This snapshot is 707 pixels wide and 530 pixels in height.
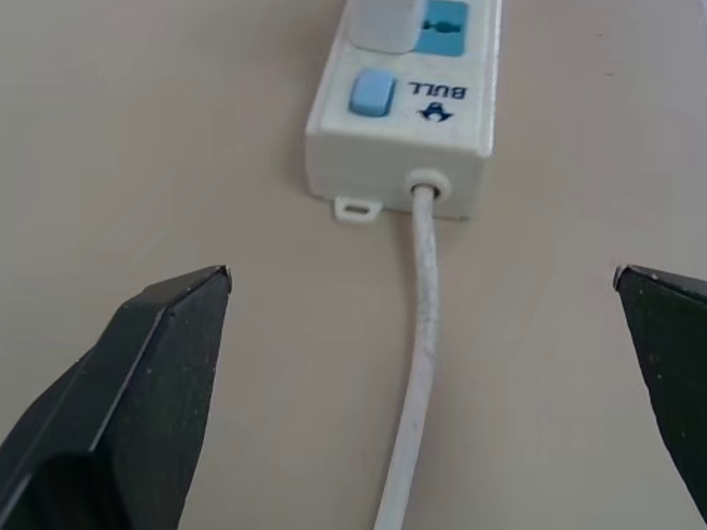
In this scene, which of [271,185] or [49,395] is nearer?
[49,395]

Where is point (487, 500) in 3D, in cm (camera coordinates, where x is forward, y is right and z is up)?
(14.9, 3.4, -6.0)

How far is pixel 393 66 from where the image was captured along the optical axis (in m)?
0.194

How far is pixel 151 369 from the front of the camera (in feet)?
0.228

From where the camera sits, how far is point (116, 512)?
6.3cm

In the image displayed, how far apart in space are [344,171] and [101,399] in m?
0.138

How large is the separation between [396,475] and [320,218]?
0.089 metres

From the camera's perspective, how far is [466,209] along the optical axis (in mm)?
193

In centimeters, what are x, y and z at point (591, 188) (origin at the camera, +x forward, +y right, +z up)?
(20.8, 8.6, 2.8)

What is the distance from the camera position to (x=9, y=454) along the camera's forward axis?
60 mm

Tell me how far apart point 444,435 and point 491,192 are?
0.089m

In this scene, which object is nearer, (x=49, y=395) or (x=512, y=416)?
(x=49, y=395)

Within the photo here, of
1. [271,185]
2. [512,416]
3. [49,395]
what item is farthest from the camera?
[271,185]

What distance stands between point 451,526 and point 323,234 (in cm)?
9.7

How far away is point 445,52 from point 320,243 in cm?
7.8

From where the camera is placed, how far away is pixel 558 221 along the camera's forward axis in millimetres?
200

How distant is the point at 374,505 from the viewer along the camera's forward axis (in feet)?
0.490

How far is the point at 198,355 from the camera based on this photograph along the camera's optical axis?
87 millimetres

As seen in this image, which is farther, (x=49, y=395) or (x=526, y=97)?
(x=526, y=97)

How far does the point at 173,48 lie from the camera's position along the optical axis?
0.252 m

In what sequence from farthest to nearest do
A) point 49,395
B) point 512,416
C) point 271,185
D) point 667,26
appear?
point 667,26, point 271,185, point 512,416, point 49,395

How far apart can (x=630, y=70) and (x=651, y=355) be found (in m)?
0.194

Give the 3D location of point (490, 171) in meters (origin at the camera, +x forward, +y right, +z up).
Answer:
(0.212, 0.050, 0.034)
